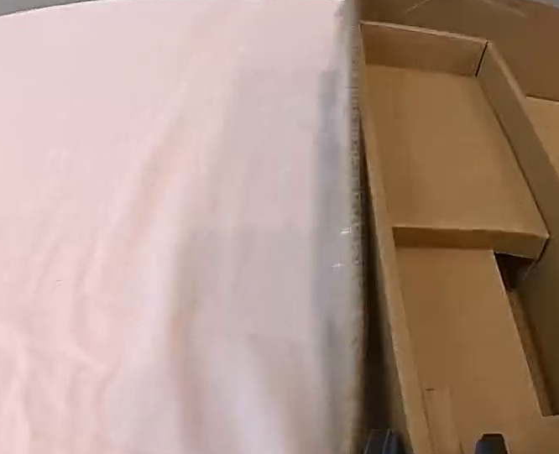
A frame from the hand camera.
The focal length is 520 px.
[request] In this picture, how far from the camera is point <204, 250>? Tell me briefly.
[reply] Roughly 259 mm.
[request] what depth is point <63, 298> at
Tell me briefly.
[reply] 260 mm.
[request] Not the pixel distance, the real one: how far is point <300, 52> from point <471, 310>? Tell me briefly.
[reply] Looks like 258 mm.
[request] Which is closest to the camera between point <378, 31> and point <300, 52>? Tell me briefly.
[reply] I'd say point <378, 31>.
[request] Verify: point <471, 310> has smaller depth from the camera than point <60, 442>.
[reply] yep
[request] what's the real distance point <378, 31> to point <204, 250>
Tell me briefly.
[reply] Close to 149 mm.
